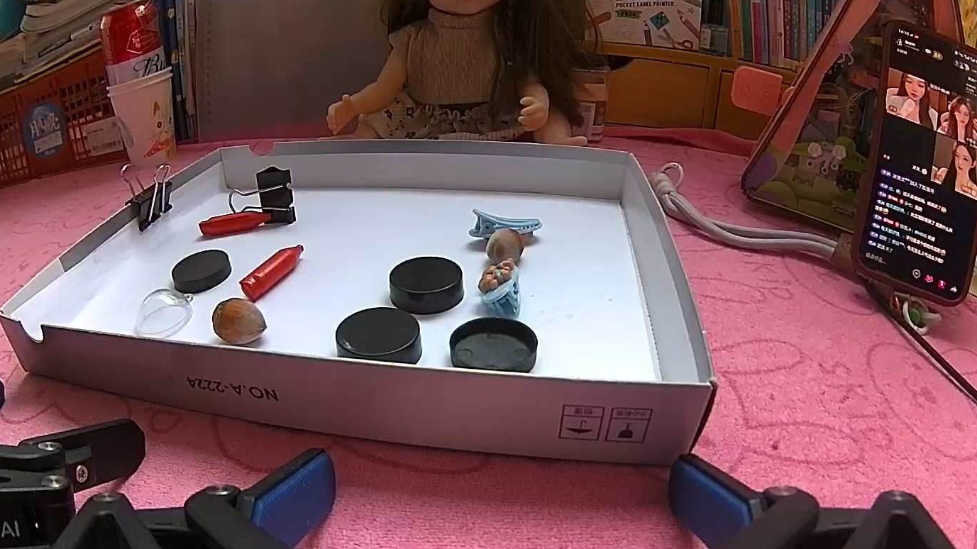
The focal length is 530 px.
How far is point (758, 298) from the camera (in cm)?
25.1
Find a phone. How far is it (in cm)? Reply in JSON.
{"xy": [921, 205], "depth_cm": 22.8}
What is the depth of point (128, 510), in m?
0.069
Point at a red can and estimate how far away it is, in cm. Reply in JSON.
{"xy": [132, 41], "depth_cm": 36.7}
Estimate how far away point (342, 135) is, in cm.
39.6
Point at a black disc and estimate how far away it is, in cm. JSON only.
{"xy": [199, 272], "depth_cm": 24.3}
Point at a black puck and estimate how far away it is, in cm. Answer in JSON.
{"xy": [424, 285], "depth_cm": 23.1}
